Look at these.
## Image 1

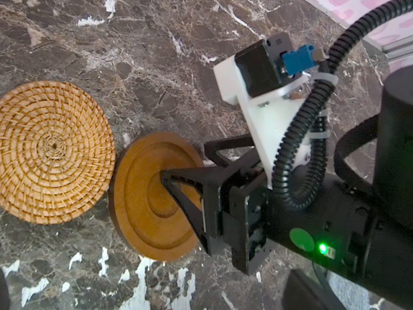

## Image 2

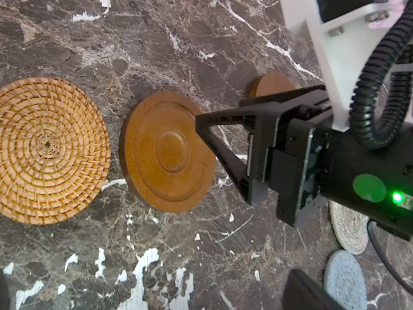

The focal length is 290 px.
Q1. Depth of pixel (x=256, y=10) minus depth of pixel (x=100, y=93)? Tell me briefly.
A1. Around 18.1 cm, I think.

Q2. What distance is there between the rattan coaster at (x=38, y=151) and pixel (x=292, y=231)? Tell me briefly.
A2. Straight line: 32.9 cm.

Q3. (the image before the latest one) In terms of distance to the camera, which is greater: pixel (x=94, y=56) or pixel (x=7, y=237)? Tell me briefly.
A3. Pixel (x=94, y=56), it's more distant.

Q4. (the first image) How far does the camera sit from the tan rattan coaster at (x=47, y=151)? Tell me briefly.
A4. About 20.7 cm.

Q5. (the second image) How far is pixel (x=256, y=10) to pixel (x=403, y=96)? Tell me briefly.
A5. Looks like 29.6 cm.

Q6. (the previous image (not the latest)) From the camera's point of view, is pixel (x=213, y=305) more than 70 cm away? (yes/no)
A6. no

